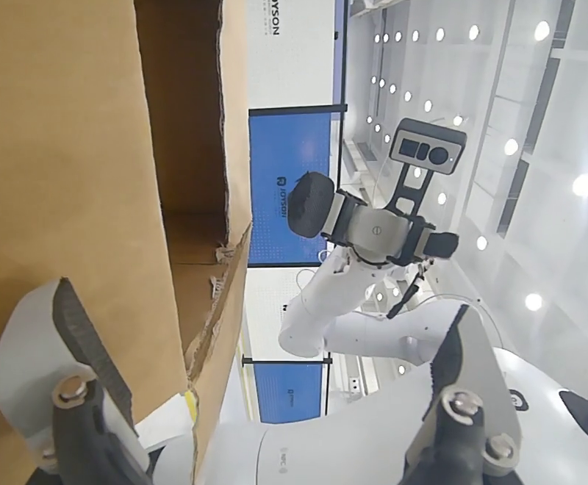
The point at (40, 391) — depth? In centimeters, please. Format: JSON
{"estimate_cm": 7.3}
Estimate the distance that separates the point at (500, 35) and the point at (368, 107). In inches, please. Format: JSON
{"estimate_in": 103.3}
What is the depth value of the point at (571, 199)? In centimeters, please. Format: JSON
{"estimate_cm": 435.6}
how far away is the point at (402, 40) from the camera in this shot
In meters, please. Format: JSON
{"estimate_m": 6.851}
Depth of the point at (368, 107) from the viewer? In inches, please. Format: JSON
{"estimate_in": 292.2}
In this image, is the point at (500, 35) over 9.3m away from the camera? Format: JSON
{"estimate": false}
